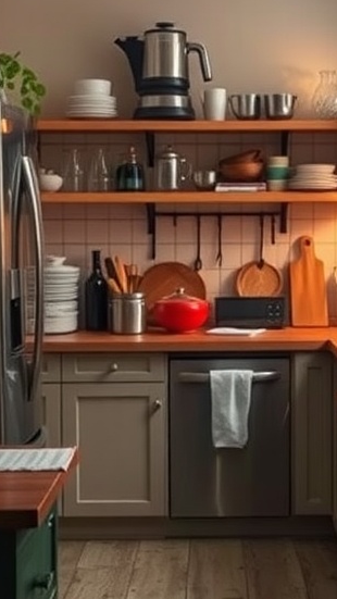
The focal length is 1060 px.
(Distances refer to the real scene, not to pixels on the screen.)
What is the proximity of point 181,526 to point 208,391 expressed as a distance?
592 mm

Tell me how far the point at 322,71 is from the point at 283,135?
346 mm

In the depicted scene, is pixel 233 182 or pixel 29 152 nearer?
pixel 29 152

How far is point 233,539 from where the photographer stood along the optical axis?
4.47 metres

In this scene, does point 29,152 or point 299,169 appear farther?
point 299,169

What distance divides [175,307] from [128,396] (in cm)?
45

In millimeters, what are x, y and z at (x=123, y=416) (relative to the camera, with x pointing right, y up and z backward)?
(-185, -483, -4407)

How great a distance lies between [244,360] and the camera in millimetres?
4388

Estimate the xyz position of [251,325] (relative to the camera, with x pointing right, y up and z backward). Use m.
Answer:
(0.37, -0.12, -4.75)

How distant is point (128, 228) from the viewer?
16.2 feet

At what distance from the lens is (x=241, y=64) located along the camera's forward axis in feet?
16.0

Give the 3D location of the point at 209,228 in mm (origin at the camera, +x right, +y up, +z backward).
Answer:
(190, 329, -4938)

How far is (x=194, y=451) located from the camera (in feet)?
14.4

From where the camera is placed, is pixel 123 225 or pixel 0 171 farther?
pixel 123 225

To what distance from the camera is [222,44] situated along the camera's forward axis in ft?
16.0

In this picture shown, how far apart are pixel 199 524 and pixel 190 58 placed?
6.83ft

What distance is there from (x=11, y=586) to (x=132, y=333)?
2660mm

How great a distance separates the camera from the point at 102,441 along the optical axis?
443cm

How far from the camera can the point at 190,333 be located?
4.60 meters

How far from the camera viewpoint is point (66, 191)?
483cm

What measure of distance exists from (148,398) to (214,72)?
1.56m
